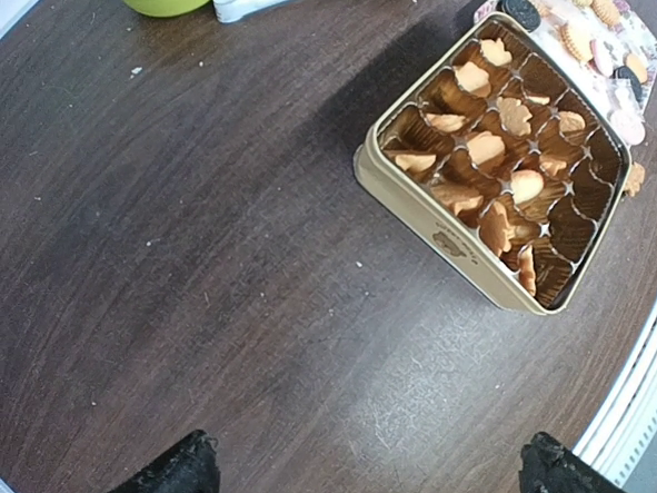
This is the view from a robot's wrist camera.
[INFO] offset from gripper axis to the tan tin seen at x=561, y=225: 0.15 m to the right; 0.00 m up
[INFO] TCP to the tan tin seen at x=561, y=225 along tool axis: 0.20 m
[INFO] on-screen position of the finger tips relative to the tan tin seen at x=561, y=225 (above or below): below
